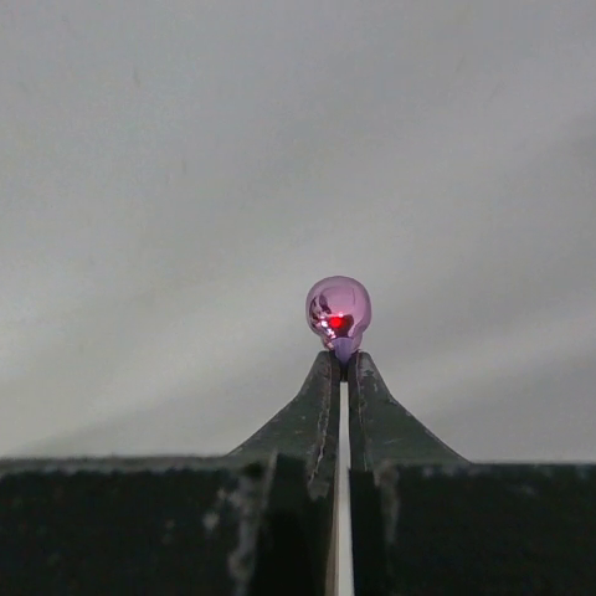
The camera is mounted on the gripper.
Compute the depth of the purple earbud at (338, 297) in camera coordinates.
143mm, roughly.
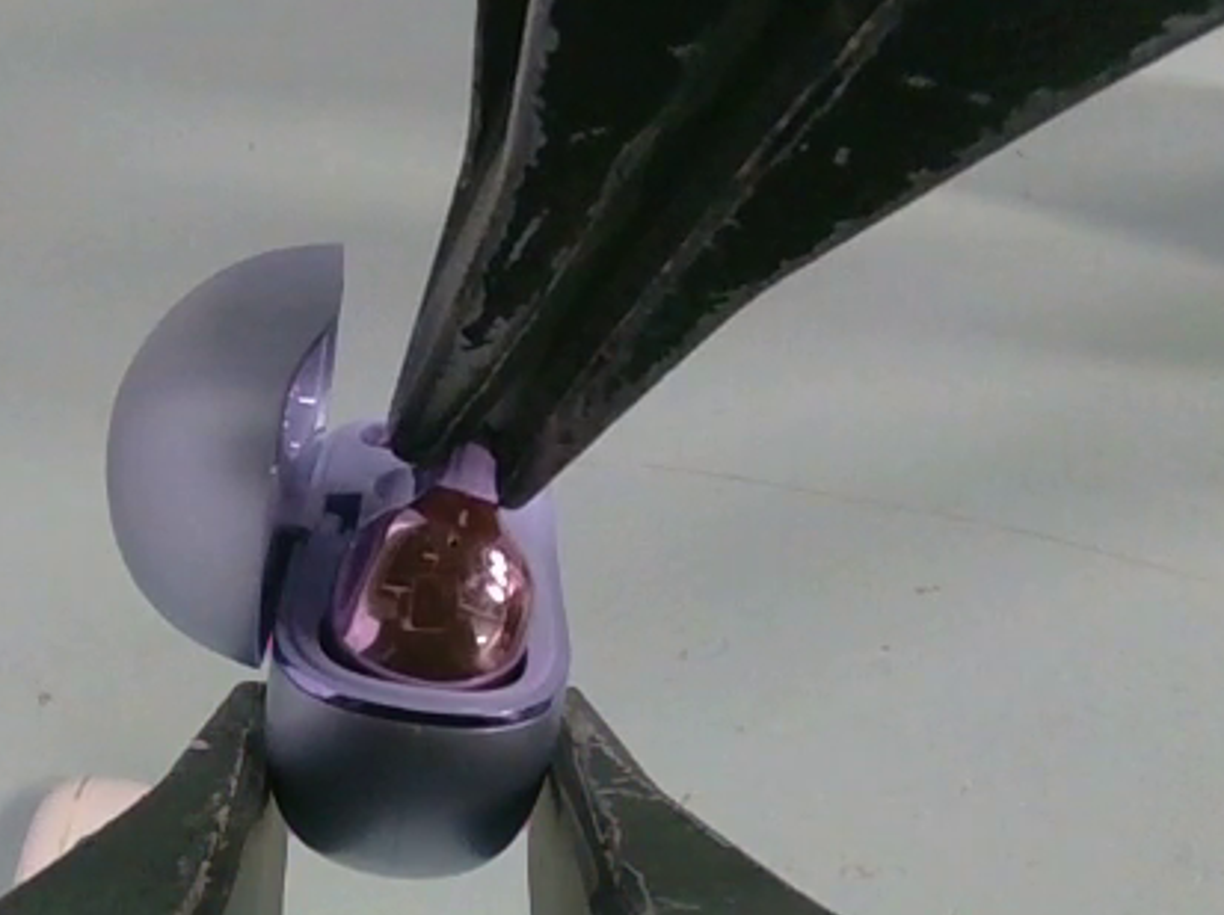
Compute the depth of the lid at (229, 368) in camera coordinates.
117mm, roughly.
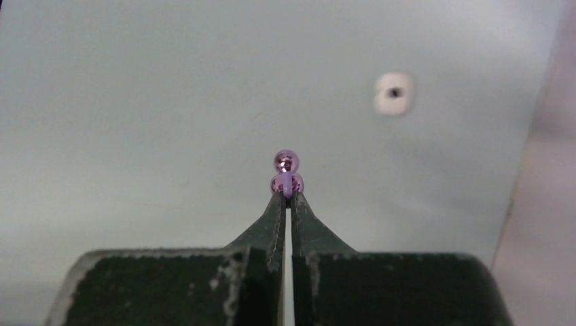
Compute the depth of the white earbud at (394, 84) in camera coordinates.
364mm, roughly.
